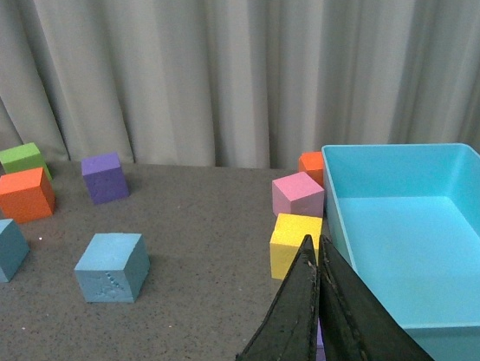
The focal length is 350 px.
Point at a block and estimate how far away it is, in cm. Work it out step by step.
Location: (113, 268)
Endpoints: (75, 267), (149, 267)
Span in pixels = 149 − 75 = 74 px
Actual span ≈ 8.9 cm
Depth = focal length × actual span ÷ span in pixels = 350 × 8.9 ÷ 74 = 42.1 cm
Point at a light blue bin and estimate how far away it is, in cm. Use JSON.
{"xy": [451, 248], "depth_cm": 49.8}
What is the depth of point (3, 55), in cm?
59.1
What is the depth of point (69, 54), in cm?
57.7
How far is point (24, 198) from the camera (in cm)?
53.4
